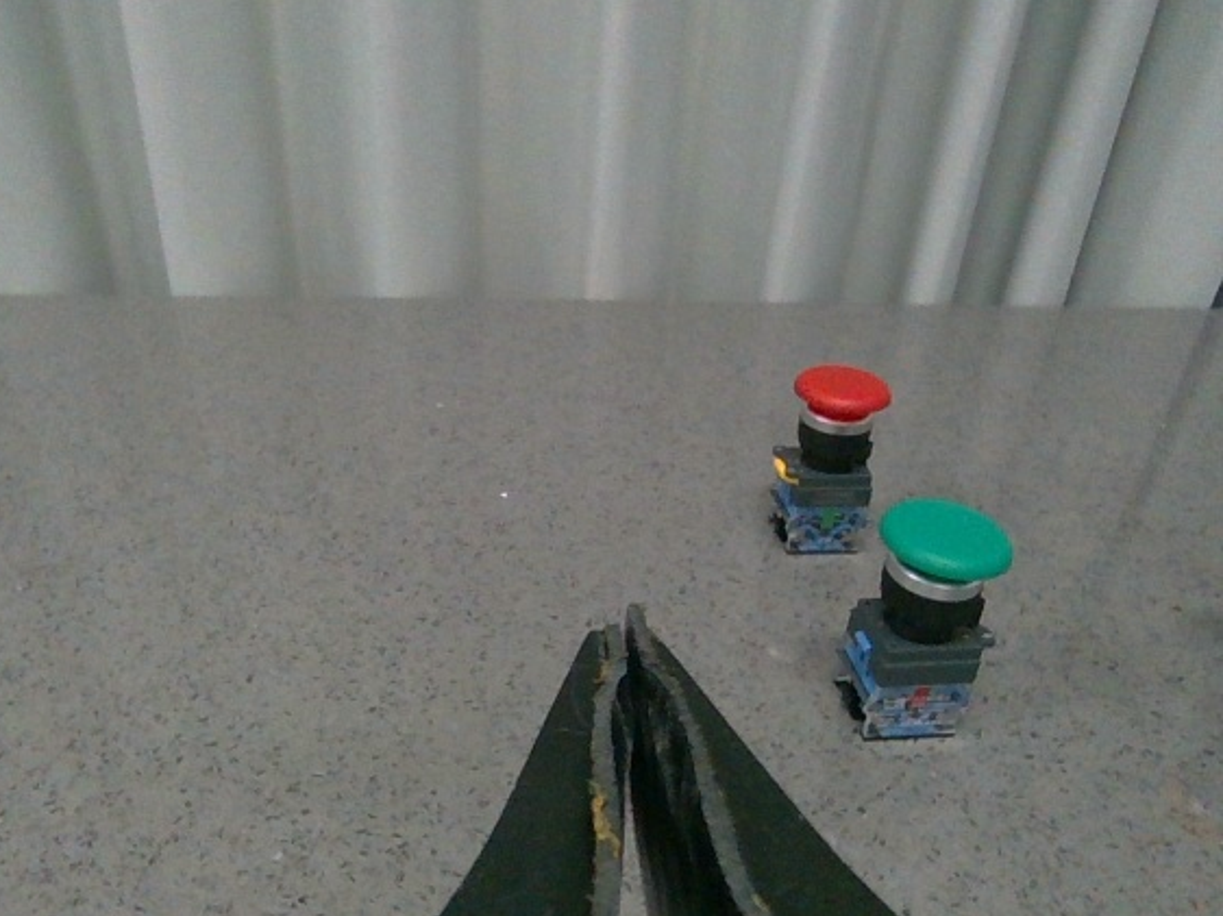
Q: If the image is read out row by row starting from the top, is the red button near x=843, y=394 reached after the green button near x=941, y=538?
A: No
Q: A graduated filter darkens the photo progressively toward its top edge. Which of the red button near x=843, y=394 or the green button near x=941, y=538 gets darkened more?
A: The red button
